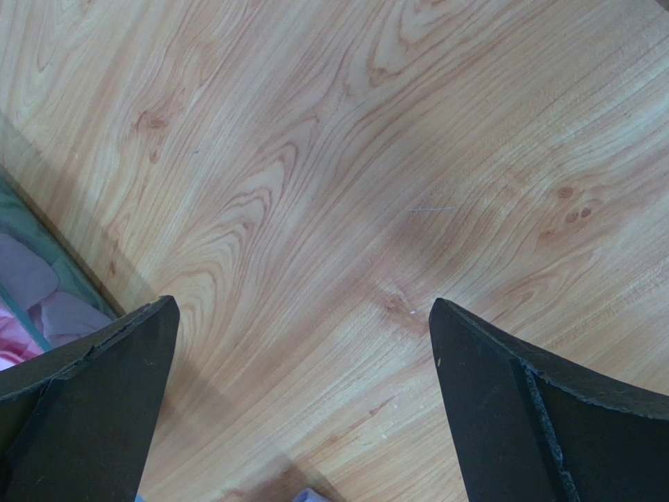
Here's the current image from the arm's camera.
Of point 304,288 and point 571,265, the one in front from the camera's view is point 571,265.
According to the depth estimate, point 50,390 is 7 cm from the camera.
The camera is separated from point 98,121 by 28 cm.
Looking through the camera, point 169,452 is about 35 cm away.
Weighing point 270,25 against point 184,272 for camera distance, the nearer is point 270,25.
